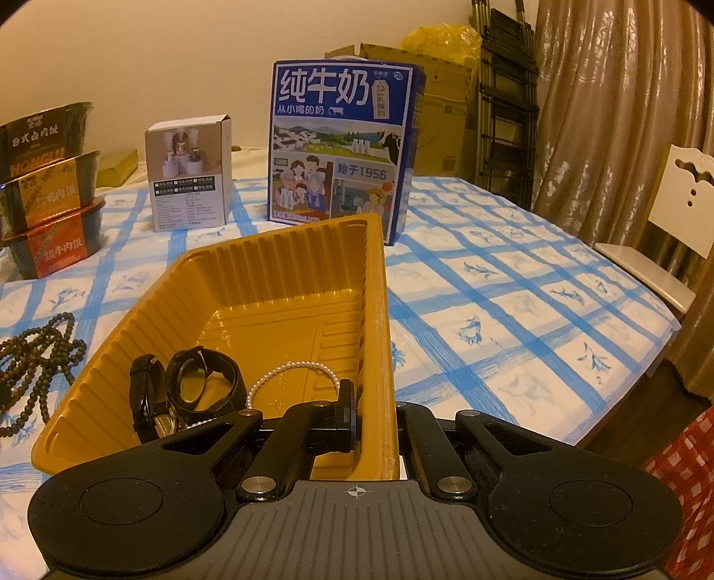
Is the blue-checked tablecloth at 512,285 nearer to the point the photo was taken from than the spot at pixel 217,263? Return JSON.
=> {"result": false}
Are the camera and the spot at pixel 541,349 less than 80cm apart? Return JSON.
=> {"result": true}
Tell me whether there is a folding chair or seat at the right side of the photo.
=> Yes, a white one.
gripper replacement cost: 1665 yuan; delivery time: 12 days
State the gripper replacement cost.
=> The gripper replacement cost is 1665 yuan.
What's the range from the camera to the spot at pixel 371,451 in cm? A rough figure will do. Return JSON.
=> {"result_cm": 9}
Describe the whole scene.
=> A black gripper reaches toward a yellow bin holding dark looped items and a string of pearl-like beads, on a table with a blue and white checked cloth. Stacked food tubs, a string of dark beads and printed boxes sit around it. Behind the table are a cardboard box, a black folded metal frame and a shiny brown curtain.
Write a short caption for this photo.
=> Gripper at a yellow bin on a checked tablecloth
